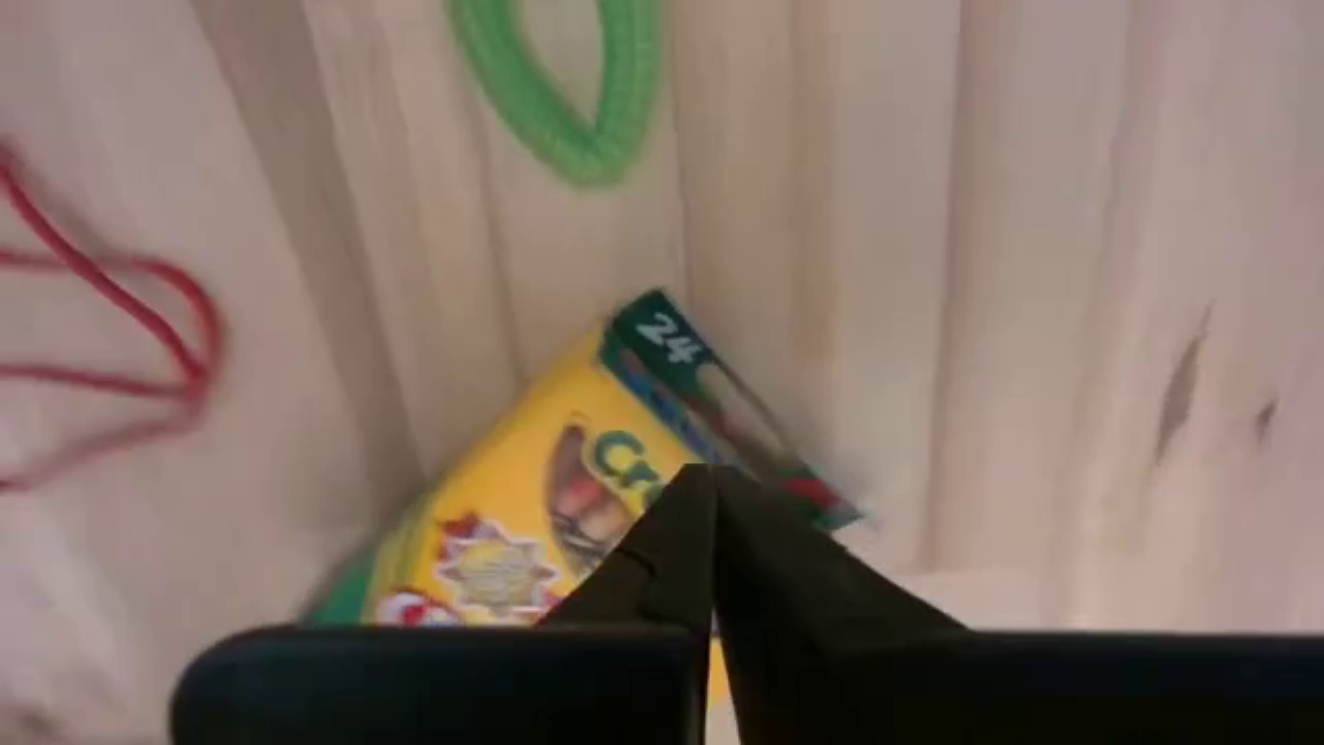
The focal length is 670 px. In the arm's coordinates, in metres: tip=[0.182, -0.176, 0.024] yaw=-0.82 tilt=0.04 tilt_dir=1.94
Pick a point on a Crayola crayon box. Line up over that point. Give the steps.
Crayola crayon box: at (642, 406)
Going straight down, the gripper lands at: (713, 413)
Error right in the image ≈ -0.014 m
Error up in the image ≈ 0.007 m
Image right, in the arm's axes = (cos(yaw), sin(yaw)) = (cos(-0.82), sin(-0.82)) = (0.682, -0.731)
Image up, in the arm's axes = (-sin(yaw), cos(yaw)) = (0.731, 0.682)
Move = error right · image right + error up · image up = -0.014 · (0.682, -0.731) + 0.007 · (0.731, 0.682) = (-0.004, 0.015) m
Goal = tip + move = (0.182, -0.176) + (-0.004, 0.015) = (0.178, -0.161) m
Distance to move = √((-0.004)² + 0.015²) = 0.016 m
Already lined up (within 0.02 m)? 0.016 < 0.02, so yes
